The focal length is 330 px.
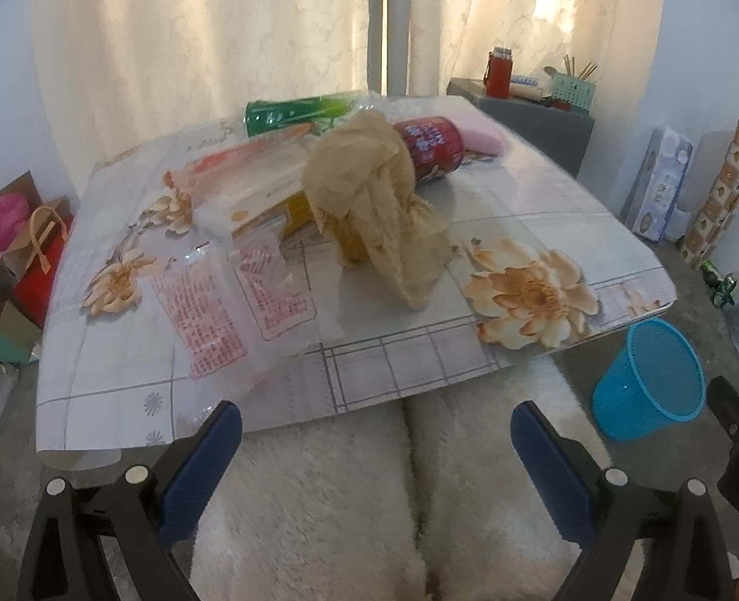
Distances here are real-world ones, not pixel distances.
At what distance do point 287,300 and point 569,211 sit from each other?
305 millimetres

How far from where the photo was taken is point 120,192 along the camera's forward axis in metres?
0.351

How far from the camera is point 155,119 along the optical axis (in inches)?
34.40

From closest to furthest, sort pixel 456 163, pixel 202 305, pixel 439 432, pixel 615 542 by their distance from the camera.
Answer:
pixel 615 542, pixel 202 305, pixel 439 432, pixel 456 163

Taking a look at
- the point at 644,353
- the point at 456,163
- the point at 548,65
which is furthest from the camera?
the point at 548,65

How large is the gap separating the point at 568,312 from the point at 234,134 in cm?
50.1

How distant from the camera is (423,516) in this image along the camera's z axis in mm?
162

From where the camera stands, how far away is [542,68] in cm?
94.9

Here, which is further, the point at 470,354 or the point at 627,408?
the point at 627,408

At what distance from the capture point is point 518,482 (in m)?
0.152

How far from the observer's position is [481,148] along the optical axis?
0.371 meters

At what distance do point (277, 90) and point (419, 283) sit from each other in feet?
3.435

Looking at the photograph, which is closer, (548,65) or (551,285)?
(551,285)

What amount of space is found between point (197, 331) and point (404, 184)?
0.484 feet

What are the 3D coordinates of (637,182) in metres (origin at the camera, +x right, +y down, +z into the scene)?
(1.146, -0.522, 1.019)

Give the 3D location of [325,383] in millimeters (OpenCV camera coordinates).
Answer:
(-24, 45, 176)

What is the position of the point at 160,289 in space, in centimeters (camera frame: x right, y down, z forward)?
(-11.1, -0.7, 15.3)

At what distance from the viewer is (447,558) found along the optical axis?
5.71 inches

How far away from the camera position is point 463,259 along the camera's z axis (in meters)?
0.242

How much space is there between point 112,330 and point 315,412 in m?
0.173

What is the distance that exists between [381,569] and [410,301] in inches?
6.08

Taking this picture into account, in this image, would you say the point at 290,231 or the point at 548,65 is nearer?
the point at 290,231

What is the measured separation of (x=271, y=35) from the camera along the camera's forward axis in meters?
0.770
